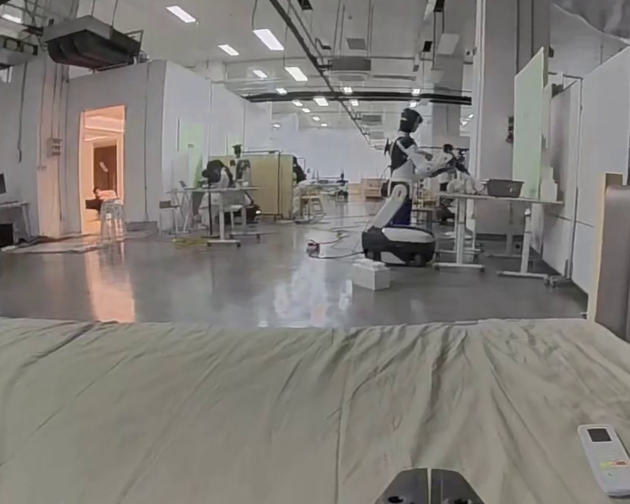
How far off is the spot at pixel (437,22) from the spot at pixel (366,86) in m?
1.71 m
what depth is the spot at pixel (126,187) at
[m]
7.02 m
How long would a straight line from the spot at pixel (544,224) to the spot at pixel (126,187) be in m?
6.46 m
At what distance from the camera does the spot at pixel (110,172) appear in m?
7.34 m
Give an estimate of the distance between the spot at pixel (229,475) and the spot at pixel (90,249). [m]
6.07 m
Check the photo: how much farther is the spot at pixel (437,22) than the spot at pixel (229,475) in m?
6.00 m
